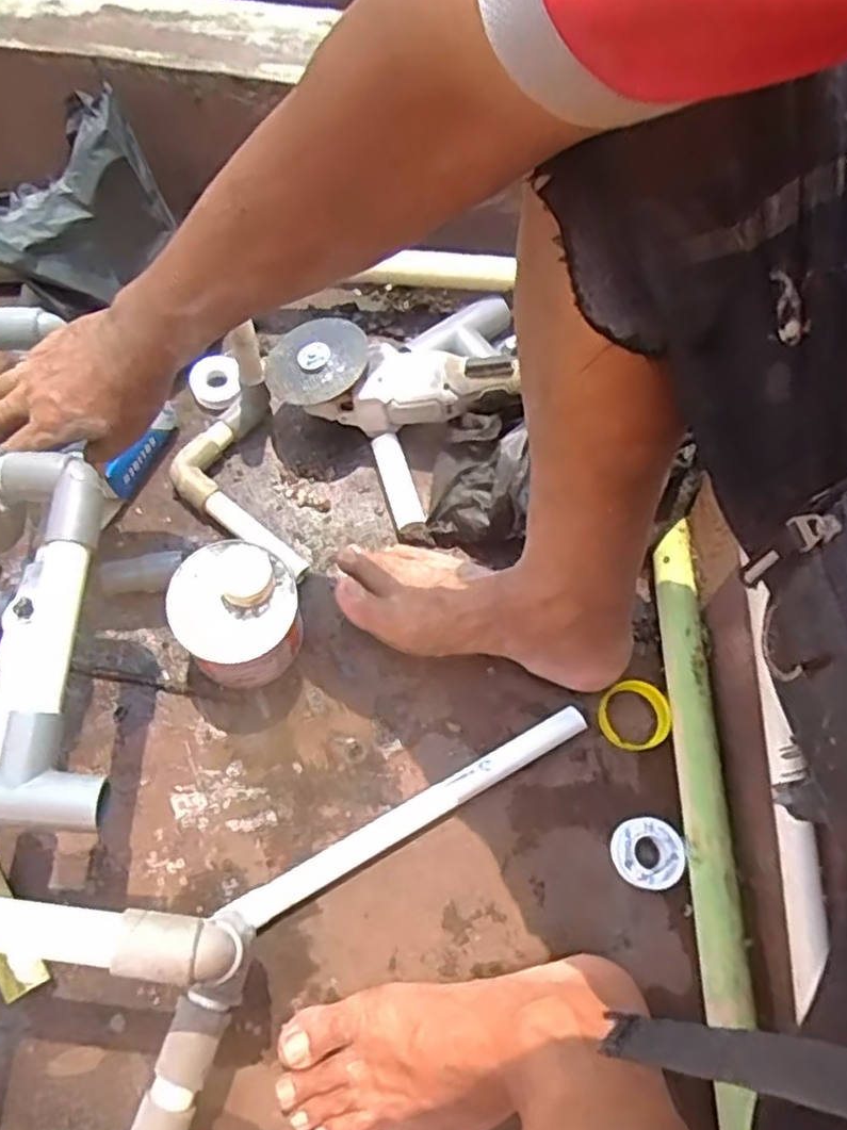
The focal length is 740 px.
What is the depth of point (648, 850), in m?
0.578
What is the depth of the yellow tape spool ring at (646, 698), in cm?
62.5
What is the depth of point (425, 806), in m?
0.582
